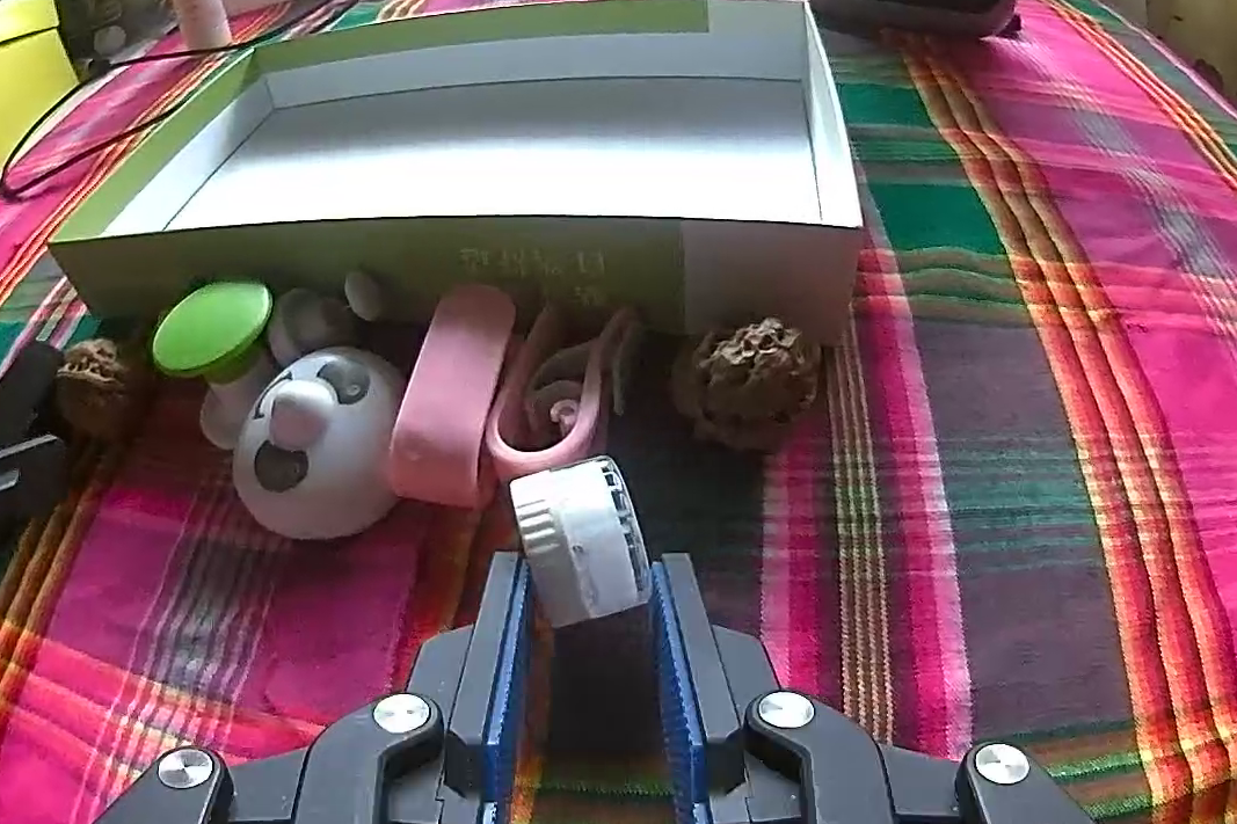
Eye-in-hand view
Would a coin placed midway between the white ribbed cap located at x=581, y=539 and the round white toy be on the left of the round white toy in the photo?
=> no
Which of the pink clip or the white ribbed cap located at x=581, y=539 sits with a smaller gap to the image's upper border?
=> the pink clip
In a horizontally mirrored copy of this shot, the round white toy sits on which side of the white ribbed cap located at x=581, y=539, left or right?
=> right
